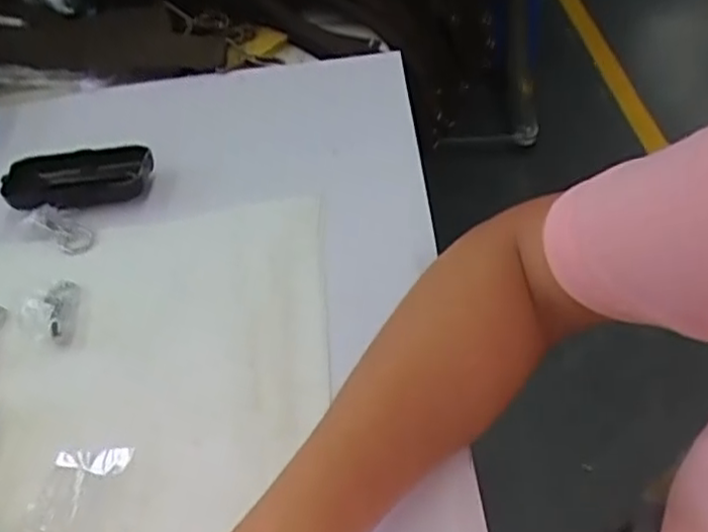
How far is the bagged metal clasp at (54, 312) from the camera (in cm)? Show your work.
Opposite edges: (59, 280), (59, 345)
Physical size ≈ 4.2 cm
Size in the image = 345 − 280 = 65 px
Focal length ≈ 710 px
Distance from the camera = focal length × physical size ÷ size in the image = 710 × 4.2 ÷ 65 = 45.9 cm
